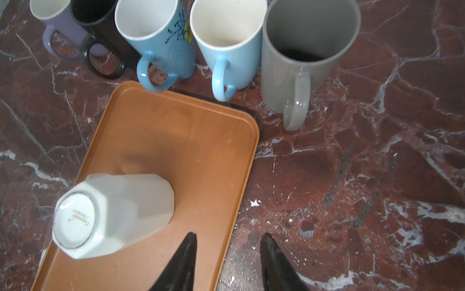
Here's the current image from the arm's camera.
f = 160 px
Query: If the mug at (310, 29) should be pushed toward the purple cup at (63, 26), do the fingers go on its right or left side in the camera image?
Result: right
Query: Tap the mug at (310, 29) on its left side, camera view. Does the mug at (310, 29) end up closer or farther, relative to the purple cup at (63, 26)?
Result: farther
